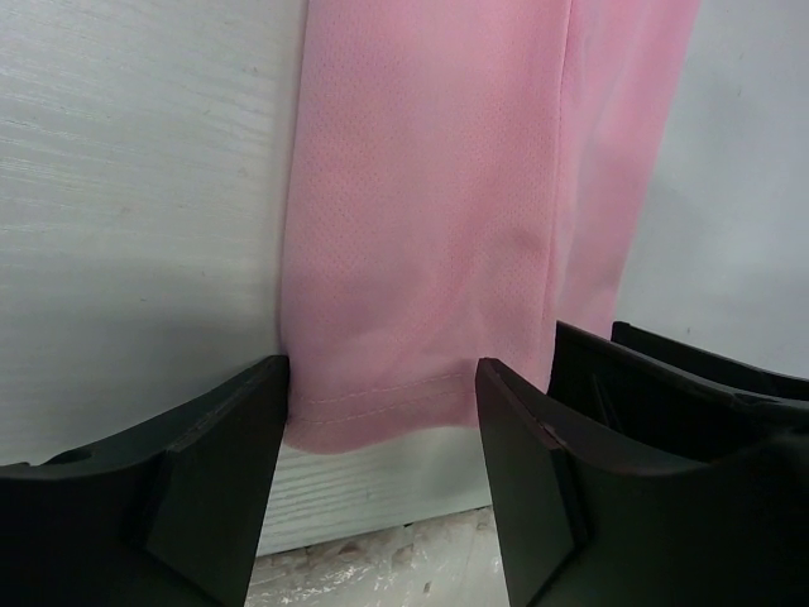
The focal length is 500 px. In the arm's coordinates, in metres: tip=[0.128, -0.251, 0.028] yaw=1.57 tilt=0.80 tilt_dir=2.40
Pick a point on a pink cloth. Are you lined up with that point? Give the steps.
Pink cloth: pixel (478, 138)
Spot straight below the gripper: (362, 355)
Error right in the image ≈ 0.042 m
Error up in the image ≈ 0.066 m
Image right, in the arm's axes = (cos(yaw), sin(yaw)) = (cos(1.57), sin(1.57)) = (0.001, 1.000)
Image up, in the arm's axes = (-sin(yaw), cos(yaw)) = (-1.000, 0.001)
Move = error right × image right + error up × image up = 0.042 × (0.001, 1.000) + 0.066 × (-1.000, 0.001) = (-0.066, 0.042) m
Goal = tip + move = (0.128, -0.251) + (-0.066, 0.042) = (0.062, -0.209) m
Distance to move = √((-0.066)² + 0.042²) = 0.078 m
Lined up (within 0.02 m)? 0.078 ≥ 0.02, so no
